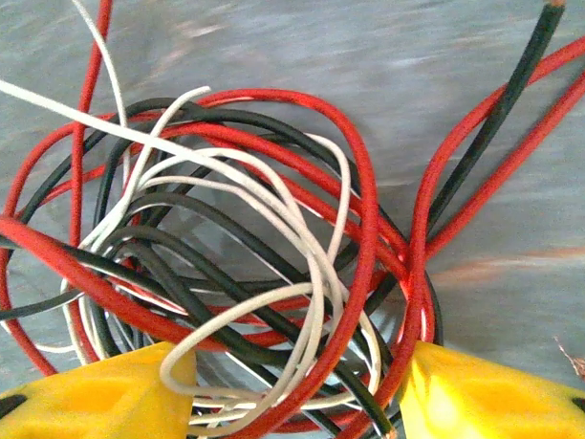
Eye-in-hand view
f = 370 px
### nearer the camera? the spot at pixel x=503, y=387 or the spot at pixel x=10, y=30
The closer one is the spot at pixel x=503, y=387.

### Please give distance of the spot at pixel x=503, y=387 from the spot at pixel x=463, y=128. (Unit: inches)
It comes to 2.2 inches.

### Judge whether the spot at pixel x=385, y=252 lies more than 6 inches away from the camera. (Y/N)
N

### Where along the depth axis is the spot at pixel x=141, y=192, counting from the camera in inches?
Roughly 4.6 inches from the viewpoint.

